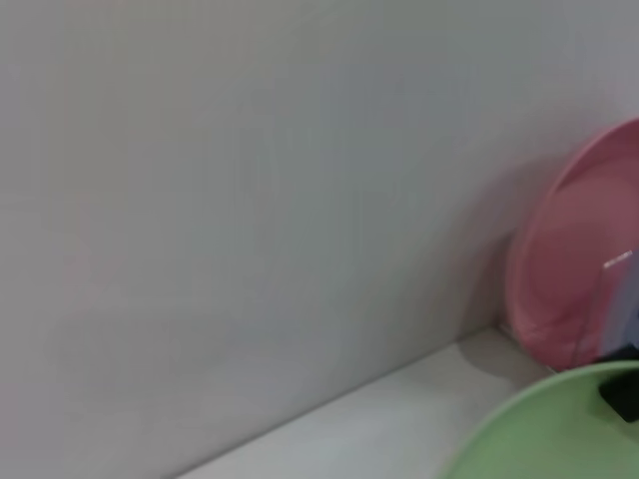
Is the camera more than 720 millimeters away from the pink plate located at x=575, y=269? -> no
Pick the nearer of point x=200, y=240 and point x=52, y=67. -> point x=52, y=67
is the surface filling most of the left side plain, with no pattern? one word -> Yes
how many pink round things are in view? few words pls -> Just one
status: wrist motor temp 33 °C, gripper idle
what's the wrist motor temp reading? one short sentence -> The wrist motor temp is 33 °C.
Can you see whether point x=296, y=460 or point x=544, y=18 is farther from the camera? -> point x=296, y=460
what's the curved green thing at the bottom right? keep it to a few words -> A green plate or dish
